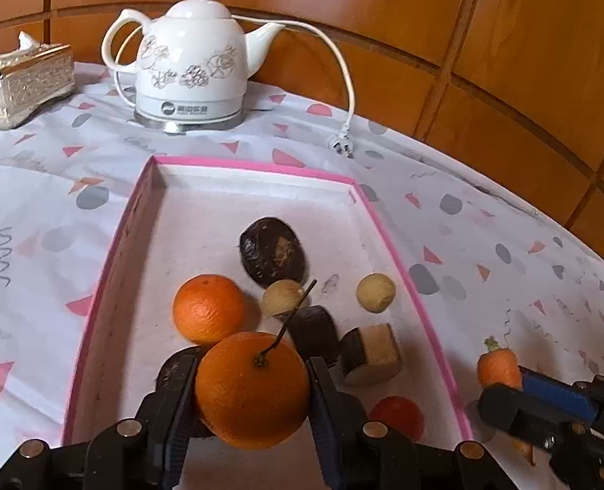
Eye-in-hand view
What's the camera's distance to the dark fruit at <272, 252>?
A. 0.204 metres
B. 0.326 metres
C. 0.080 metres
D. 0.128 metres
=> A.
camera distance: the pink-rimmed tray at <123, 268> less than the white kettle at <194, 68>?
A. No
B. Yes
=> B.
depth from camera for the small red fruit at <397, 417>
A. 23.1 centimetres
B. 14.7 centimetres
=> B.
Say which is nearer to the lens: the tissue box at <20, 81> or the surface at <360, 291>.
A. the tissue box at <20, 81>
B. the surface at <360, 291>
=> B.
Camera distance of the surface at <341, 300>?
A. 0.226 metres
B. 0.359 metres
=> A.
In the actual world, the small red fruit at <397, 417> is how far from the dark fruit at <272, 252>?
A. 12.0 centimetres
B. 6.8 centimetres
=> A.
